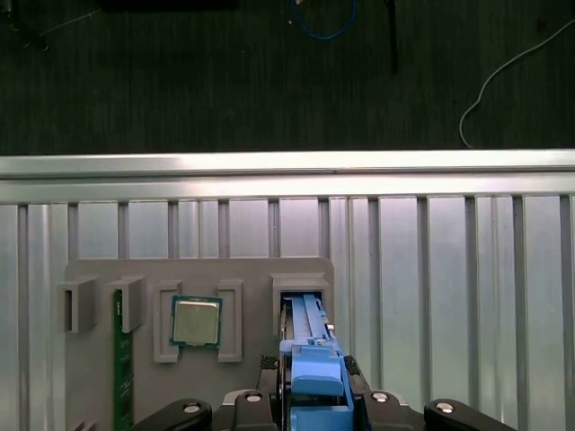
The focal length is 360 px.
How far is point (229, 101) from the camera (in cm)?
110.2
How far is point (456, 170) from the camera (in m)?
0.286
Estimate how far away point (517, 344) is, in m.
0.284
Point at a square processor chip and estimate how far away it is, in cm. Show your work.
Position in the image: (196, 320)
Edge pixels: (195, 346), (197, 296)
Apparent span = √((197 − 195)² + (346 − 296)²) = 50 px
True span ≈ 3.6 cm
Depth = focal length × true span ÷ apparent span = 360 × 3.6 ÷ 50 = 25.9 cm
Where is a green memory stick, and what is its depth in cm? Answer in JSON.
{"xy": [119, 360], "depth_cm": 24.9}
